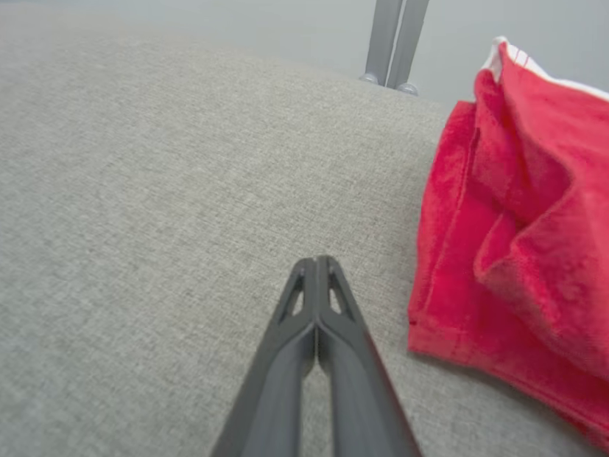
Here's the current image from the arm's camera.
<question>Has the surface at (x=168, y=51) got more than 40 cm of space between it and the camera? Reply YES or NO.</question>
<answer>NO</answer>
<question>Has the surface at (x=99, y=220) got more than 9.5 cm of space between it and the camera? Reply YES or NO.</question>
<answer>YES</answer>
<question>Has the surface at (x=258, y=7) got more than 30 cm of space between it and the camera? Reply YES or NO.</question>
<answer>YES</answer>
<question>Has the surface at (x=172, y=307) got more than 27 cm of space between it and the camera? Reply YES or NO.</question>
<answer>NO</answer>
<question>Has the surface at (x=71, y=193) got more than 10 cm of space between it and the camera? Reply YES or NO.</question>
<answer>YES</answer>
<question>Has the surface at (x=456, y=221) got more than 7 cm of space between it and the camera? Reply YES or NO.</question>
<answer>YES</answer>
